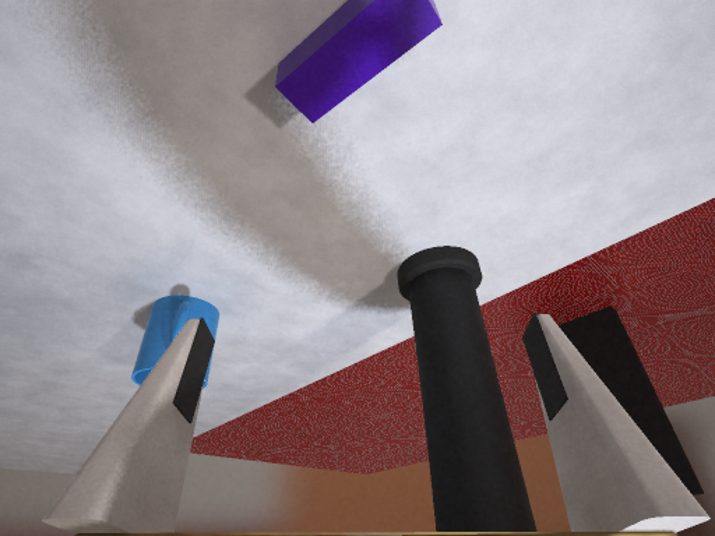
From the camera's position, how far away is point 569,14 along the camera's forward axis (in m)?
0.239

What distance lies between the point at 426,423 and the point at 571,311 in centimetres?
207.0

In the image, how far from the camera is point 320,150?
1.017 ft

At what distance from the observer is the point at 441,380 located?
13.44 inches

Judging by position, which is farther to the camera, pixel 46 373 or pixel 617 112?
pixel 46 373

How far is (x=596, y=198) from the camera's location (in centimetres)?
36.6

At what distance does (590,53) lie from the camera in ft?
0.848

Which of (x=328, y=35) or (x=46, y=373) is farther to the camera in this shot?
(x=46, y=373)

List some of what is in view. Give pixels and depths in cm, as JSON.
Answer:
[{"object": "block", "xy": [352, 50], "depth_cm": 22.4}, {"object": "mug", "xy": [164, 330], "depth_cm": 43.9}]

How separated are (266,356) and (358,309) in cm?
19.3

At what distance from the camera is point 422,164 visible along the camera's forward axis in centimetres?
32.5

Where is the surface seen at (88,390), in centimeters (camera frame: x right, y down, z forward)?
(-46.2, 21.0, 69.3)

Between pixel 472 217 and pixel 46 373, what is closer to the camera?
pixel 472 217

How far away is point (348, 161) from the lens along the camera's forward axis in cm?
32.0

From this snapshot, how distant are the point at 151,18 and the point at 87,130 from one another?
0.104m

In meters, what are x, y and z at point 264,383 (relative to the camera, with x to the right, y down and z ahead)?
(-0.161, 0.200, 0.700)

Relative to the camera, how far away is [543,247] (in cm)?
42.1

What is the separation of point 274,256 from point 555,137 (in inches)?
10.77
